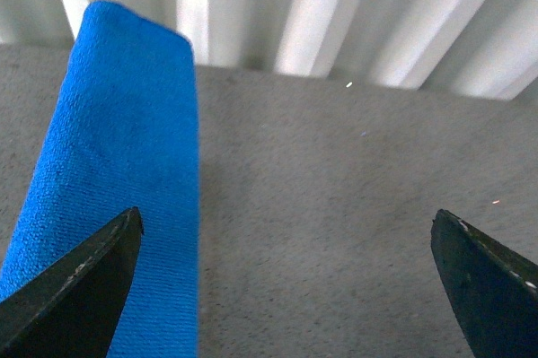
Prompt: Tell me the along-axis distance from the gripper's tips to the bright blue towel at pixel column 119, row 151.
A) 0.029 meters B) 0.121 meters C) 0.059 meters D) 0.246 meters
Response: B) 0.121 meters

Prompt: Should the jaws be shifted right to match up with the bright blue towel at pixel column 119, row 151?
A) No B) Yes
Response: A) No

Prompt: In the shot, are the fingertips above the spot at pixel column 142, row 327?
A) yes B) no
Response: A) yes

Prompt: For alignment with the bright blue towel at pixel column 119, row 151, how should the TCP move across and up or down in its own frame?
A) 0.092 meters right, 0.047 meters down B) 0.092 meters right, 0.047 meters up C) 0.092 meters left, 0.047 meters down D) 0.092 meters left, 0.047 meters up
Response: C) 0.092 meters left, 0.047 meters down

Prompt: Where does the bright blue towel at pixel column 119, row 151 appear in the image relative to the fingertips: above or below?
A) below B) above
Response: B) above

